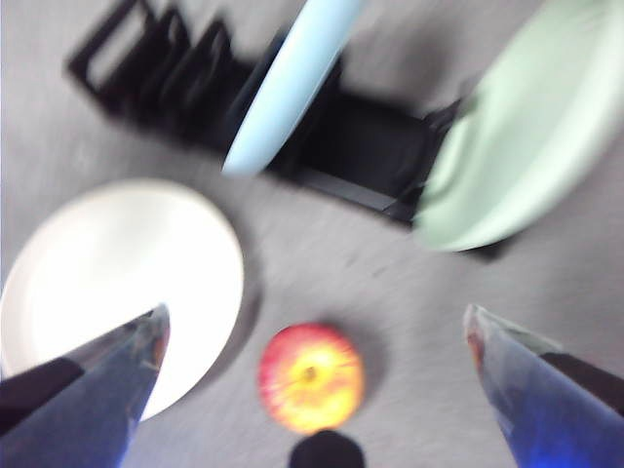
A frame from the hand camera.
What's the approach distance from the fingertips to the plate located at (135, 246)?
Measured along the approach axis, the fingertips are short of the plate located at (135, 246) by 24.4 cm.
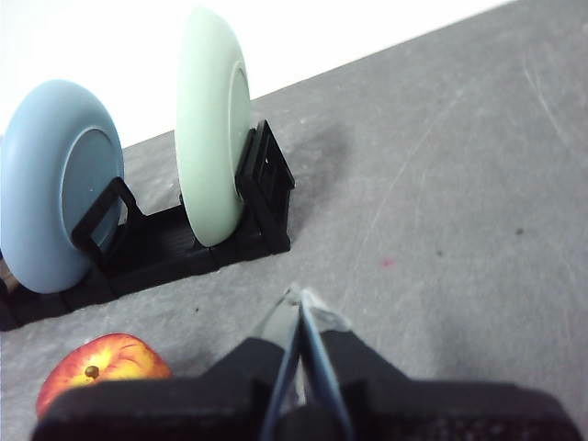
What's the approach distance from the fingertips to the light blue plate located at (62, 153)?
Measured along the approach axis, the fingertips are short of the light blue plate located at (62, 153) by 22.1 cm.
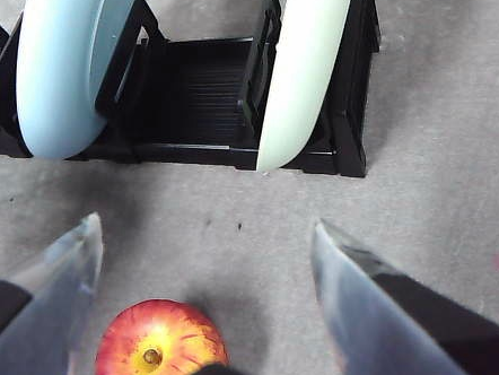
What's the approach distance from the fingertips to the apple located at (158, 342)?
Measured along the approach axis, the fingertips are short of the apple located at (158, 342) by 10.0 cm.
